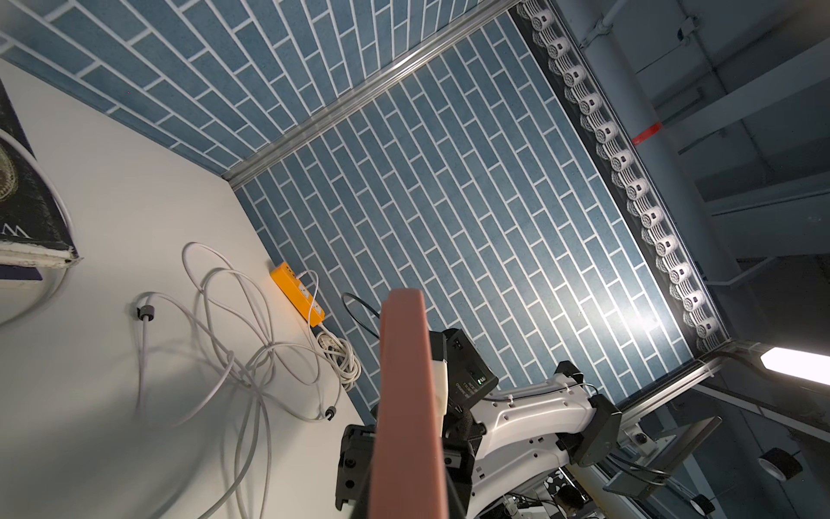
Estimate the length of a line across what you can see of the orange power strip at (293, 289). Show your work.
Actual span ≈ 15.8 cm
Edge pixels: (276, 267), (320, 322)
Span in the image = √((320 − 276)² + (322 − 267)²) = 70 px
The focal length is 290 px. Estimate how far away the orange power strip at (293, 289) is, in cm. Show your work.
Depth = focal length × actual span ÷ span in the image = 290 × 15.8 ÷ 70 = 65.5 cm
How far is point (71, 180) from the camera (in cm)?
30.9
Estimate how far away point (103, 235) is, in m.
0.310
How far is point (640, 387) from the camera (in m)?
0.772
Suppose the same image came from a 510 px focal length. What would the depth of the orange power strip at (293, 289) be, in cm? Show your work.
Depth = focal length × actual span ÷ span in the image = 510 × 15.8 ÷ 70 = 115.1 cm
